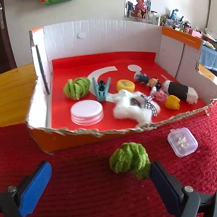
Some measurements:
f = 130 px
Estimate the white lid near [86, 112]'s real width, not how big it looks in the image. Roughly is fine. Tell me briefly. 34 mm, roughly.
between the yellow cap near [126, 85] and the red mat near [78, 212] which is further from camera
Tell me briefly. The more distant is the yellow cap.
which one closer to camera, the white plush near [133, 107] or the green fuzzy ball near [129, 162]? Tell me briefly. The green fuzzy ball is closer.
